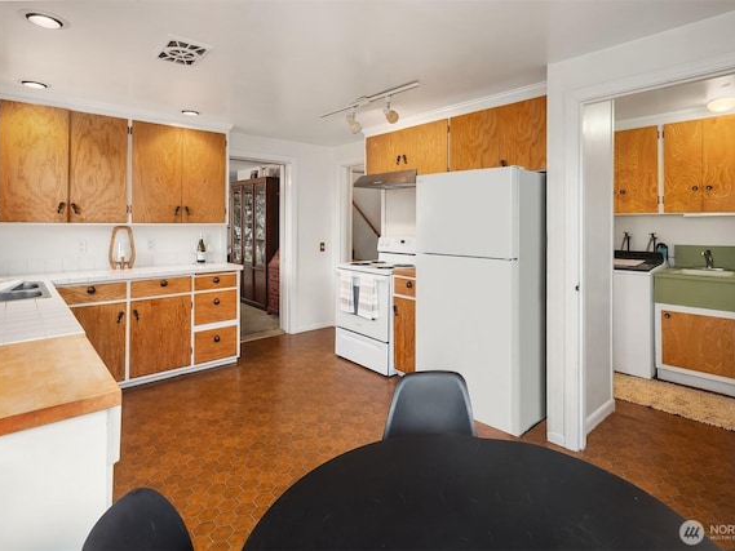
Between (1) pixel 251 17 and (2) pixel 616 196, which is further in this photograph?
(2) pixel 616 196

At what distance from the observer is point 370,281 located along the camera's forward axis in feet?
13.2

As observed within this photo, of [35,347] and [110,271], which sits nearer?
[35,347]

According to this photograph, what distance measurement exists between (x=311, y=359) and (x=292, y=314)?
3.76 ft

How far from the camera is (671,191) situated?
3744 mm

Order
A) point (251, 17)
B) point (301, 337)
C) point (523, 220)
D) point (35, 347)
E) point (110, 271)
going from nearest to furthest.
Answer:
1. point (35, 347)
2. point (251, 17)
3. point (523, 220)
4. point (110, 271)
5. point (301, 337)

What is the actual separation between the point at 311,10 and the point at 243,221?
18.2ft

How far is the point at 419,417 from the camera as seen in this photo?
163cm

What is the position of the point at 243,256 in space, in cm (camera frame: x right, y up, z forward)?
(-208, 33, 739)

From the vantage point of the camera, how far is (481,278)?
2.83 m

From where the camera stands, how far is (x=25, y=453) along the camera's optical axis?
1.03m

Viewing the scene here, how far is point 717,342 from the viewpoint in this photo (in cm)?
333

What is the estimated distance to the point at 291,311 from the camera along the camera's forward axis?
546 cm

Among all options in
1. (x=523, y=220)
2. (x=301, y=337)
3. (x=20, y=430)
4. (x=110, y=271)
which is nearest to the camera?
(x=20, y=430)

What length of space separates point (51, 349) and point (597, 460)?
2710mm

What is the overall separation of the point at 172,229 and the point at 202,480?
2842 millimetres

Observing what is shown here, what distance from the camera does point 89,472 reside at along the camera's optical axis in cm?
112

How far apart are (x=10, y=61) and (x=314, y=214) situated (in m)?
3.22

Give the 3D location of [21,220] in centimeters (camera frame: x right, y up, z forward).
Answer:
(-264, 42, 342)

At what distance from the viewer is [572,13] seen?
6.75ft

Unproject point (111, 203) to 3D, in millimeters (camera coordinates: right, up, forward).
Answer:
(-2195, 622, 3818)

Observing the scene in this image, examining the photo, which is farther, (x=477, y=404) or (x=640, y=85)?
(x=477, y=404)

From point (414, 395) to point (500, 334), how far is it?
1.28 meters
